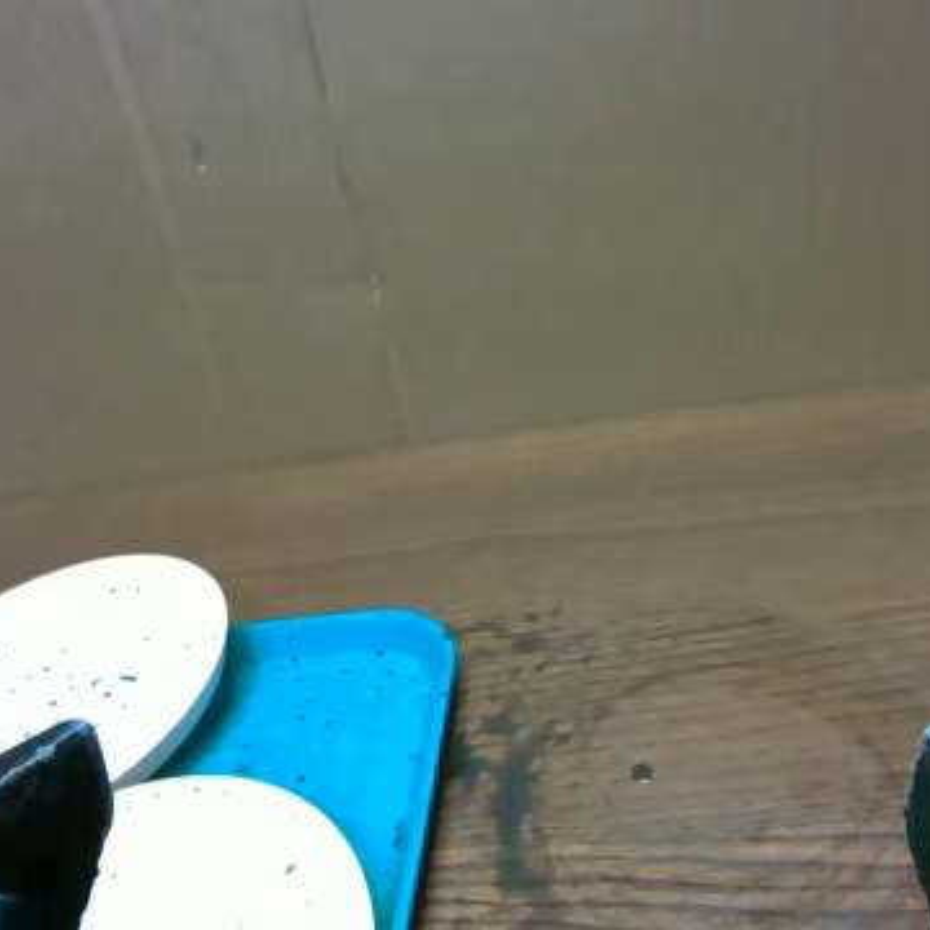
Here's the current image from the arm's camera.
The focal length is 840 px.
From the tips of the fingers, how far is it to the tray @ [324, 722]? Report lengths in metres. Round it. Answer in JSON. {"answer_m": 0.30}
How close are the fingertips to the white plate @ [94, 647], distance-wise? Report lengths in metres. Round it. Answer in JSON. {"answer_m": 0.41}
